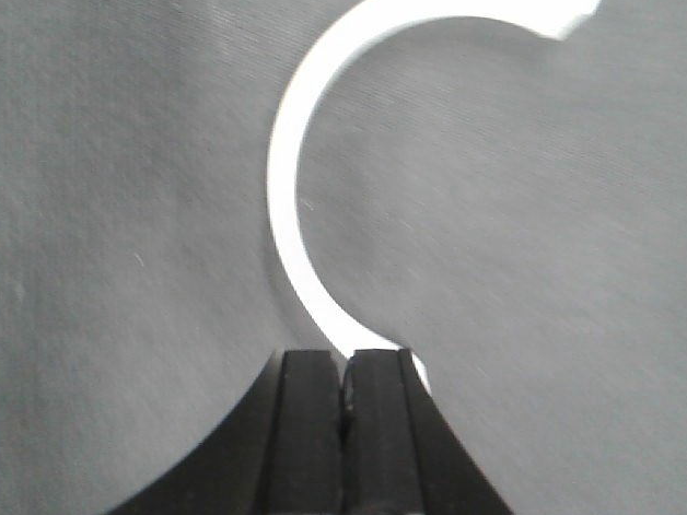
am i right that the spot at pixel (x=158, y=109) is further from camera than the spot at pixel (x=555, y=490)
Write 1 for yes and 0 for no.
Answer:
0
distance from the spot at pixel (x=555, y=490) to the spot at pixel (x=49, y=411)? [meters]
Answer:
about 0.201 m
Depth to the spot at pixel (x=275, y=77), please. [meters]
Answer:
about 0.200 m
